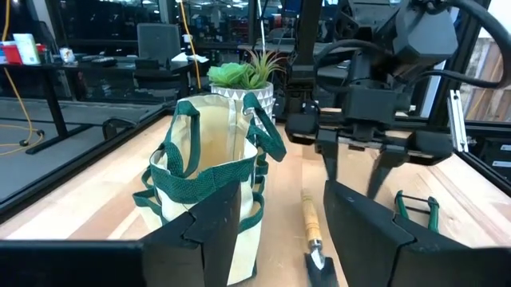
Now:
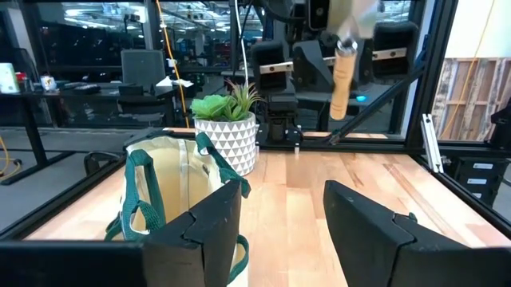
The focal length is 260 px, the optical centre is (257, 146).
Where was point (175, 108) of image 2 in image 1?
[190, 84]
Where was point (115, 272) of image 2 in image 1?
on the gripper
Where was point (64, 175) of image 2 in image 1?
[83, 147]
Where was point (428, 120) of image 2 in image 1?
[456, 97]
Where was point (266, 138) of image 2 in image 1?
[282, 111]
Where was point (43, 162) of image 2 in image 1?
[64, 133]
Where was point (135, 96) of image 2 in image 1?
[151, 69]
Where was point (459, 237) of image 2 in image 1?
[483, 215]
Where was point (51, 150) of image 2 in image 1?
[71, 122]
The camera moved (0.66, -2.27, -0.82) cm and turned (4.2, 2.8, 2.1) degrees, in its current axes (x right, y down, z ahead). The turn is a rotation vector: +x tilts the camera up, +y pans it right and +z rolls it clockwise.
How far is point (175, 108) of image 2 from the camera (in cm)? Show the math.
Match in image 1: (190, 84)
Lens distortion: small
With the camera's turn undone = (190, 84) rotated by (-4.2, -2.8, -2.1) degrees = (175, 106)
Shift in y = 106 - 108 = -2 px, too small to triangulate
Depth ≈ 258.0 cm
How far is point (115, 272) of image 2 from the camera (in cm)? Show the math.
Match in image 1: it moves with the camera, so can't triangulate
Depth ≈ 3.6 cm
